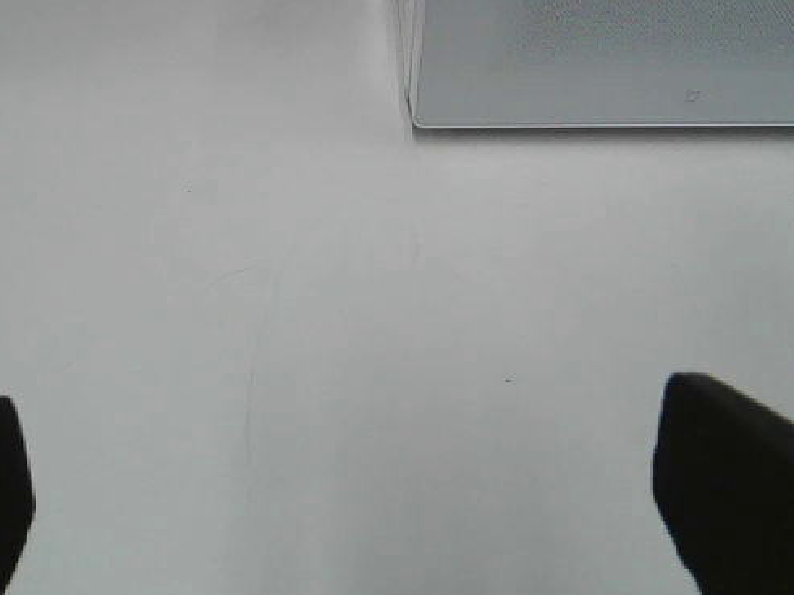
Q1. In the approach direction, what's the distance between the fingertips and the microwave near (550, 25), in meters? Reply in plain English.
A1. For the fingertips to be even with the microwave, the arm must advance 0.390 meters.

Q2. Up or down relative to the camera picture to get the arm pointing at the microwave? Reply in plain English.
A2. From the wrist cam's viewpoint, getting the tool on the microwave means going up.

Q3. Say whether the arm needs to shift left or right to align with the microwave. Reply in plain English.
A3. To reach the microwave, the hand has to go right.

